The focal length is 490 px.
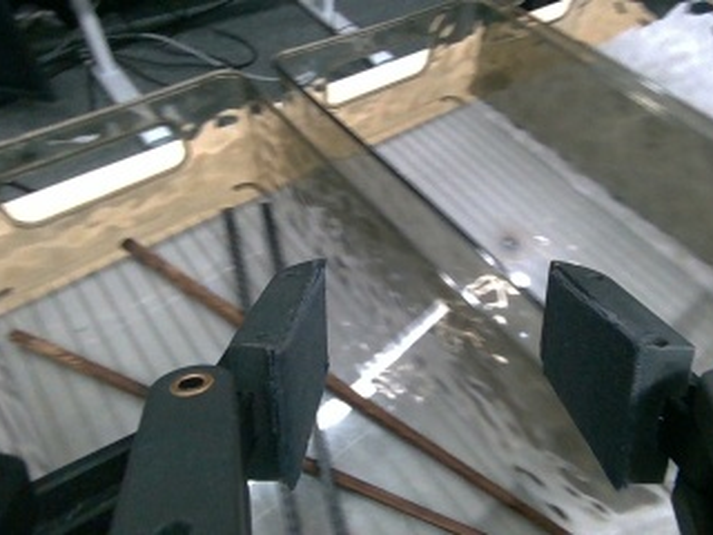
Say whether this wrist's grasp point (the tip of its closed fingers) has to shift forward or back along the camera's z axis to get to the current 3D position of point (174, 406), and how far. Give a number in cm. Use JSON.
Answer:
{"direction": "back", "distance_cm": 4.8}

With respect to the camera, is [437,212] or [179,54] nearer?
[437,212]

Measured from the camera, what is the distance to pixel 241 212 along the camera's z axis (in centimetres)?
28.5

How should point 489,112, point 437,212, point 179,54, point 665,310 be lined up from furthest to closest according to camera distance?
point 179,54
point 489,112
point 665,310
point 437,212

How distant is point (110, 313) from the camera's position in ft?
0.801

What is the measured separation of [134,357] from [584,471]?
0.648ft

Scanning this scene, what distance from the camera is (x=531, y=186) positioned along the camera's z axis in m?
0.309

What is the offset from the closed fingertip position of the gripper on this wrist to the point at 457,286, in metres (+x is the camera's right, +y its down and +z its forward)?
(0.019, -0.001, 0.063)

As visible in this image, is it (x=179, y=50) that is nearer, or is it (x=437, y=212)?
(x=437, y=212)

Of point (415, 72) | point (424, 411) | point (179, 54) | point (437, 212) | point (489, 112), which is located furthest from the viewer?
point (179, 54)

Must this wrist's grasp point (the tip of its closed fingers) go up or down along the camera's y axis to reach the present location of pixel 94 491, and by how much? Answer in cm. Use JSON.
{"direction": "down", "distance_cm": 2.1}

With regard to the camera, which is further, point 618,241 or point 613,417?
point 618,241

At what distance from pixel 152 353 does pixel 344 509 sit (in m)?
0.113

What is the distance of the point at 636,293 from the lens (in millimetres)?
263

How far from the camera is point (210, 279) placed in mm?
257

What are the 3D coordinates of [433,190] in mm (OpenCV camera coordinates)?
(49, -49, 303)

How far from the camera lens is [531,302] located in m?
0.167

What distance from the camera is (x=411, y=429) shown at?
0.694 feet

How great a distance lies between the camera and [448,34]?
0.315m

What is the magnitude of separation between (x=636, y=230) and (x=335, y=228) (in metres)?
0.192

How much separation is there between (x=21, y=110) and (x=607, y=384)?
162.0 centimetres

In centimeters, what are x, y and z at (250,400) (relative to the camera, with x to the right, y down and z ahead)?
(-1.5, 2.0, 7.3)

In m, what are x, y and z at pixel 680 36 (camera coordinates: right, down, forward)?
(0.255, -0.182, 0.359)

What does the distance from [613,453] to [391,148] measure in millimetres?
276

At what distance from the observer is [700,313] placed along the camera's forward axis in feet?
0.840

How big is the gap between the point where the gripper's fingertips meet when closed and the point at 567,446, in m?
0.099

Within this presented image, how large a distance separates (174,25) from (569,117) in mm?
1639
